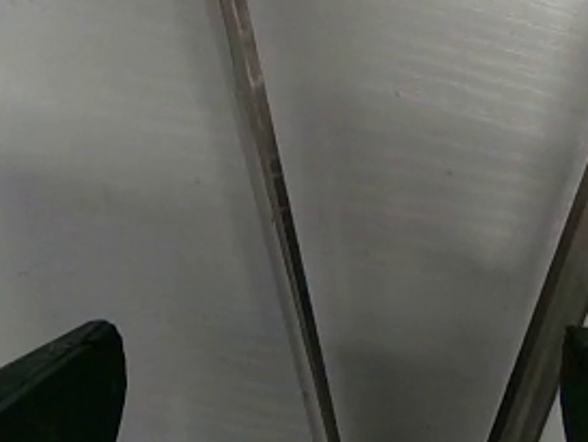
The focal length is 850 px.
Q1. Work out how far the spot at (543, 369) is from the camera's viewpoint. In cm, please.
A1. 17.5 cm, roughly.

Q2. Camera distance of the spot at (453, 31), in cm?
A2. Estimated at 15.2 cm.

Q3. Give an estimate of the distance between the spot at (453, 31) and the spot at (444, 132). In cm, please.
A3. Close to 1.9 cm.

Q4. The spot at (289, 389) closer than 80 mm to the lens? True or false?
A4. False

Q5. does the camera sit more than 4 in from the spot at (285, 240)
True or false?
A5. True

